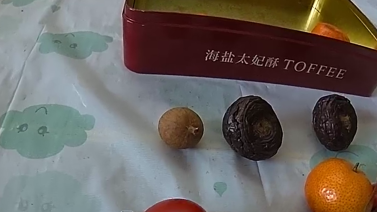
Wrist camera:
width across the brown longan at x=181, y=128: 2.6 cm
nearer to lens (the brown longan at x=181, y=128 / the red toffee tin at x=256, y=65): the brown longan
Euclidean the cloud-print tablecloth at x=30, y=185–the red toffee tin at x=256, y=65: 17.4 cm
